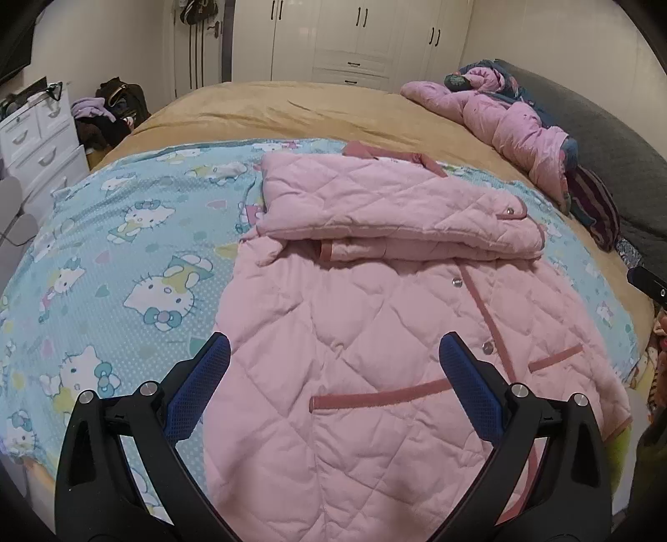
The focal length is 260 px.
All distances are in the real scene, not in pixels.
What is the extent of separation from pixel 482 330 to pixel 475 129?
4.088 ft

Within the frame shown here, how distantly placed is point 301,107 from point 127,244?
2.741 ft

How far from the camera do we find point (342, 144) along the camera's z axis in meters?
0.582

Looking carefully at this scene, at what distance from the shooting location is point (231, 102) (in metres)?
0.858

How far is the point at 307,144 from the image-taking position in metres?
0.559

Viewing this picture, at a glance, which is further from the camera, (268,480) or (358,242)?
(358,242)

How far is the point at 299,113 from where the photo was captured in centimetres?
77.1

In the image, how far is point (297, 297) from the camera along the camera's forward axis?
9.90 inches

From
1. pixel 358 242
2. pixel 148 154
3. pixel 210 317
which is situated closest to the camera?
pixel 210 317

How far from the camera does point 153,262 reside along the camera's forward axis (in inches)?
10.99

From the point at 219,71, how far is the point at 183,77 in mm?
608

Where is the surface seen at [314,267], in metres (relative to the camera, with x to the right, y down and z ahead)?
(-0.021, 0.002, 0.288)

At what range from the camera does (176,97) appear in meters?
2.225

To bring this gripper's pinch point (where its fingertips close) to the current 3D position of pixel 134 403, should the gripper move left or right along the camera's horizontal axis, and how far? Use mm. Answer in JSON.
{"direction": "left", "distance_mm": 60}

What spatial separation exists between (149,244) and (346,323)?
0.968ft

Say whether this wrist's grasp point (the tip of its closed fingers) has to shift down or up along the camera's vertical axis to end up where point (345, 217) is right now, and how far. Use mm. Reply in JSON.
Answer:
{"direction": "up", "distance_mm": 89}

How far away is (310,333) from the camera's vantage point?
0.732 feet

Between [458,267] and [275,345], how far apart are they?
0.255 m

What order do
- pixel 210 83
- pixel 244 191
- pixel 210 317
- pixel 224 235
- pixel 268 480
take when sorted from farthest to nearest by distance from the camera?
pixel 210 83, pixel 244 191, pixel 224 235, pixel 210 317, pixel 268 480

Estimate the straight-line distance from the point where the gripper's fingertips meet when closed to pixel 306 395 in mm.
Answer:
85

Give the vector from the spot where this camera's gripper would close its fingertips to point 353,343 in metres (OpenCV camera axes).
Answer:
(0.018, 0.034, 0.090)

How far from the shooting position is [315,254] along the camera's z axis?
11.98 inches

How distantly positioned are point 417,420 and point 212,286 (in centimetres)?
25.0

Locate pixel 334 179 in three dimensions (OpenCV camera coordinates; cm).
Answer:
(0.1, -11.9, 34.0)

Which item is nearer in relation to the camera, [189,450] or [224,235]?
[189,450]

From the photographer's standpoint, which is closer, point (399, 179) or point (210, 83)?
point (399, 179)

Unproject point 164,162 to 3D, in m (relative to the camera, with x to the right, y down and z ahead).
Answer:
(-0.376, -0.230, 0.449)
